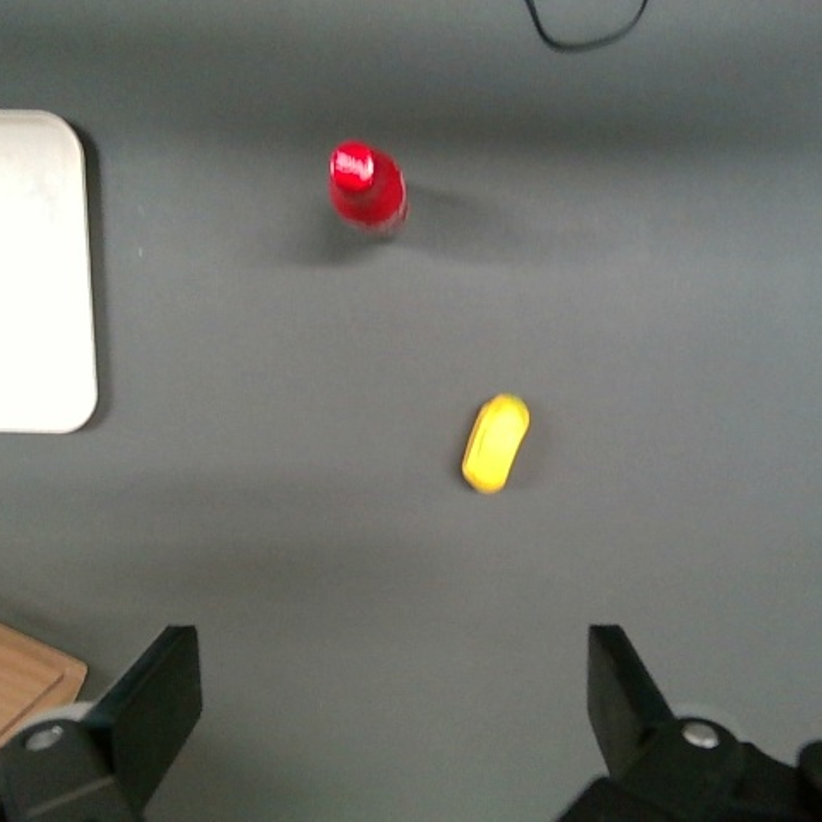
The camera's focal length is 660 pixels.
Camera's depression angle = 81°
